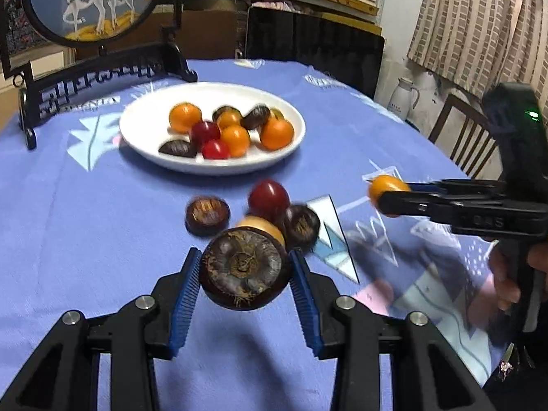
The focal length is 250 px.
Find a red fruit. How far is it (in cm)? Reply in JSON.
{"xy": [214, 149], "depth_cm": 27.4}
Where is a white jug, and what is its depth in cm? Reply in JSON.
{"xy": [399, 104], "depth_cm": 126.2}
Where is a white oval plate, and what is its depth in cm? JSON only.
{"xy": [144, 121], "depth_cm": 33.7}
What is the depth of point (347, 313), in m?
0.07
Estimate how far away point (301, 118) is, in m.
0.35
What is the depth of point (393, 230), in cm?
25.0
